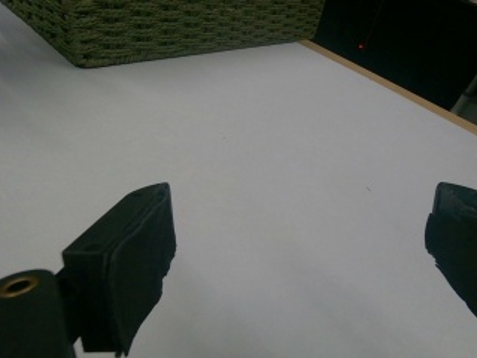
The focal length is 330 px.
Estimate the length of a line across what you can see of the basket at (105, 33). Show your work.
Actual size ≈ 36.6 cm
Edge pixels: (39, 33), (313, 33)
Size in pixels = 313 − 39 = 274 px
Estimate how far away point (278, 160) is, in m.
0.259
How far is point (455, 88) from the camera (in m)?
1.511
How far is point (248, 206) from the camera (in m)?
0.212
